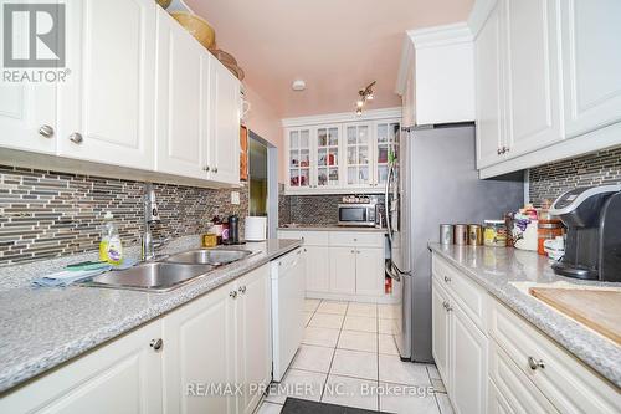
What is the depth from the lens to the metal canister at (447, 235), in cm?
178.5
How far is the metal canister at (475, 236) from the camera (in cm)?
171.4
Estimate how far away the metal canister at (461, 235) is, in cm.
174.6
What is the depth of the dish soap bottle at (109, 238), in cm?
116.8
